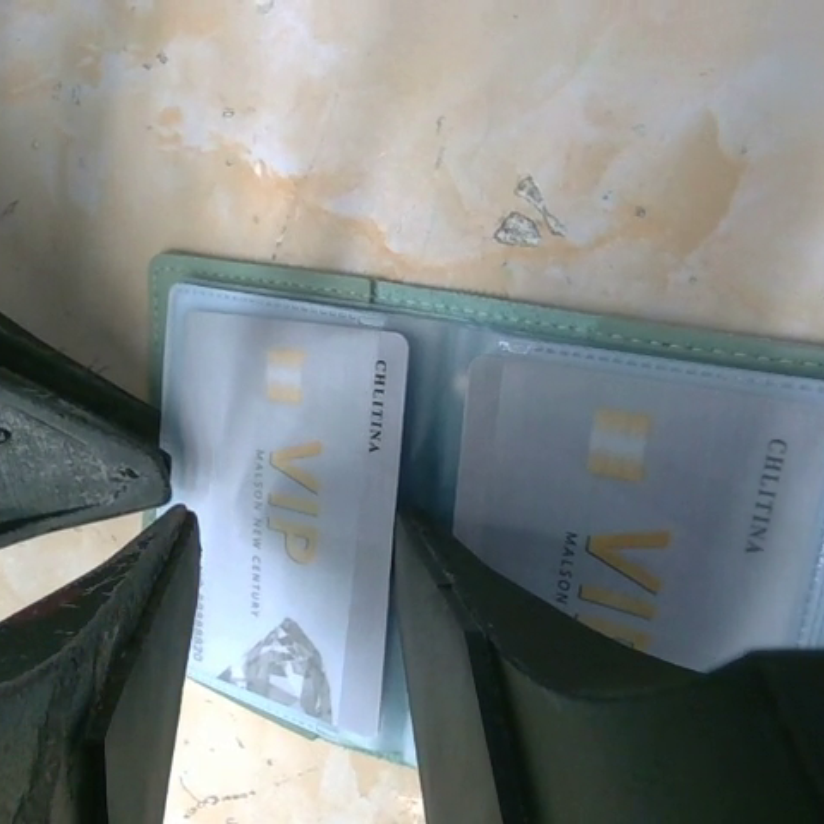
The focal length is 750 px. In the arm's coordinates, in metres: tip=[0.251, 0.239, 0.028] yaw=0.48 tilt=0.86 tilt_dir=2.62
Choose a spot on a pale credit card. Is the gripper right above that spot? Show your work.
Pale credit card: at (284, 387)
Spot straight below the gripper: (325, 506)
Error right in the picture: about -0.009 m
Error up in the picture: about 0.025 m
Picture right, in the arm's axes = (cos(yaw), sin(yaw)) = (cos(0.48), sin(0.48)) = (0.887, 0.462)
Picture up, in the arm's axes = (-sin(yaw), cos(yaw)) = (-0.462, 0.887)
Move = error right * picture right + error up * picture up = -0.009 * (0.887, 0.462) + 0.025 * (-0.462, 0.887) = (-0.020, 0.018) m
New position = tip + move = (0.251, 0.239) + (-0.020, 0.018) = (0.231, 0.257) m
Distance to move = sqrt((-0.020)^2 + 0.018^2) = 0.027 m
Lined up (within 0.02 m)? 0.027 >= 0.02, so no
